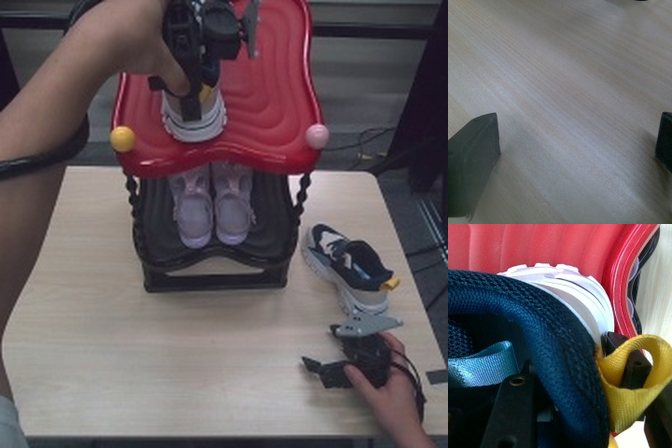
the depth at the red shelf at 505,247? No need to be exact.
roughly 14 cm

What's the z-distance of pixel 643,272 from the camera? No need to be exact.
roughly 42 cm

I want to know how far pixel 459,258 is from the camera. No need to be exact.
roughly 13 cm

